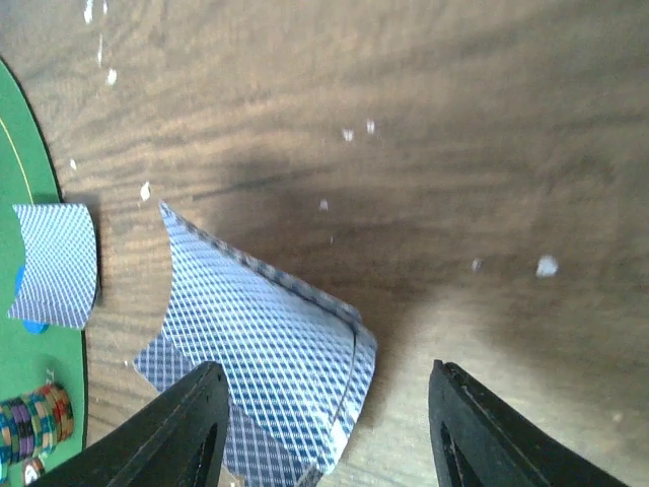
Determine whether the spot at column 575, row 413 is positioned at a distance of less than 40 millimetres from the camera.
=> No.
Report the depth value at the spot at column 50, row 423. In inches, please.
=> 9.7 inches.
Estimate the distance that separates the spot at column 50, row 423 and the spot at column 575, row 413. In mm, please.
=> 287 millimetres.
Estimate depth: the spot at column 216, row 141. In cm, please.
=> 16.6 centimetres.
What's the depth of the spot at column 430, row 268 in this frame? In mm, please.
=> 118 millimetres.
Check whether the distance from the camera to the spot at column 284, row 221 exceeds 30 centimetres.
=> No.
